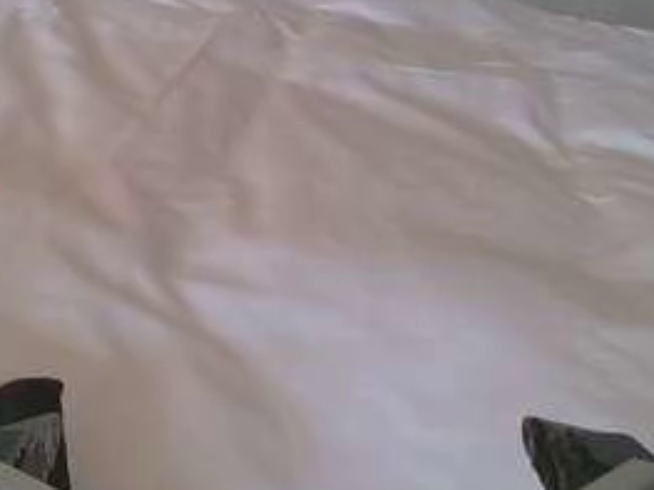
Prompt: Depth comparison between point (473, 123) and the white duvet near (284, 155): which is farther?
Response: Point (473, 123).

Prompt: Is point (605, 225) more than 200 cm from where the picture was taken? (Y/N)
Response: N

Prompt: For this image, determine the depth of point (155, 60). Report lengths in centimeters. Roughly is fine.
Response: It's 92 cm away.

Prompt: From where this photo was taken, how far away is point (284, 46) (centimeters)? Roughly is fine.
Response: It's about 104 cm away.

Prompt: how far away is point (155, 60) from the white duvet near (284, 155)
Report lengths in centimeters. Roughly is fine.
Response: The distance is about 23 cm.

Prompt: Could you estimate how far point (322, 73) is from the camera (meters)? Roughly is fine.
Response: Roughly 0.97 m from the viewpoint.

